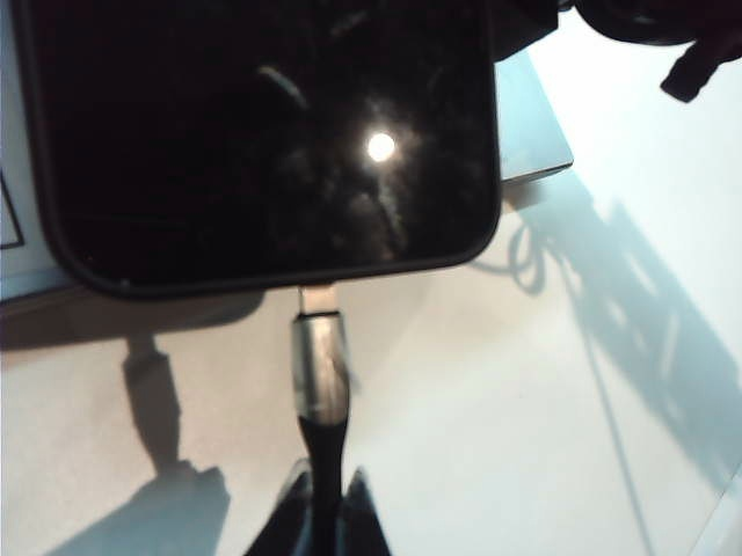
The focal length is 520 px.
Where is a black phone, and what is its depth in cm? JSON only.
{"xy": [225, 144], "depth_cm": 8.5}
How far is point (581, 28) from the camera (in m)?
0.378
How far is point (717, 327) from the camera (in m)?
0.357
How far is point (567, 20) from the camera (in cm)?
36.9
